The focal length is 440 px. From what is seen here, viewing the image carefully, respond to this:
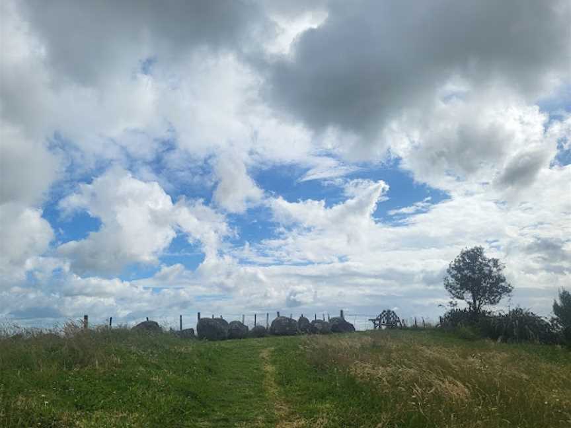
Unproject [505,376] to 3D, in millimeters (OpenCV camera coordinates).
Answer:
(6838, 5034, 13781)

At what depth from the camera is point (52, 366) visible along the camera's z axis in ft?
46.8

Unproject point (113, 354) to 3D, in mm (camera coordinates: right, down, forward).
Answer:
(-6570, 5360, 16953)

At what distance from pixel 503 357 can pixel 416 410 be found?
491 inches

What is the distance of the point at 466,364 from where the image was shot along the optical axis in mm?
15469

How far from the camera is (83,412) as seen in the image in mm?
10914

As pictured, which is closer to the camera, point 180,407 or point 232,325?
point 180,407

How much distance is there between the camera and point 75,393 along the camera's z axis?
1224cm

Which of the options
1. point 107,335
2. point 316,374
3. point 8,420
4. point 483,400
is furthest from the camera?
point 107,335

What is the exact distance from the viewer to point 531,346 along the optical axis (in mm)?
32250

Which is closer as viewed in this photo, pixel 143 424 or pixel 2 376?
pixel 143 424

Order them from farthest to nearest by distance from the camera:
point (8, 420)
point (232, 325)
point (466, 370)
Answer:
point (232, 325) > point (466, 370) > point (8, 420)

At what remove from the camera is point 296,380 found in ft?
54.0

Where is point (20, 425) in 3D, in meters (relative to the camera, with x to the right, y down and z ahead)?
(-5.64, 4.50, 9.44)

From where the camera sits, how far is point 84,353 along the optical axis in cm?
1614

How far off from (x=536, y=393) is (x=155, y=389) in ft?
35.0

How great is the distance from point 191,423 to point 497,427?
725 centimetres

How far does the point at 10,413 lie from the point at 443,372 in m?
12.0

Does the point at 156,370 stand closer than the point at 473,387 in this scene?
No

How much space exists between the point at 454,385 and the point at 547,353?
20.6m

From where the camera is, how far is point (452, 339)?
125ft

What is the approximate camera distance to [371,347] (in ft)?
81.4

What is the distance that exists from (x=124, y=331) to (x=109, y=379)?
12.3m
